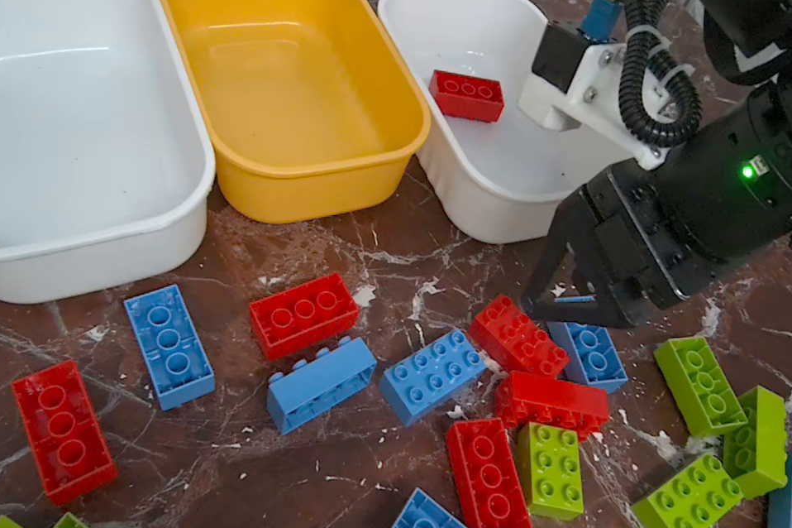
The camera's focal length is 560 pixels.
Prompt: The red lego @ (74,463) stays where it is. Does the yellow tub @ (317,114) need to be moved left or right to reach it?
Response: Left.

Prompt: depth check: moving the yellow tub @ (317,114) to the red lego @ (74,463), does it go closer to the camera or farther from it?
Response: Closer.

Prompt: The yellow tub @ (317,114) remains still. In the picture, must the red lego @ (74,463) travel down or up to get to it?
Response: Up.

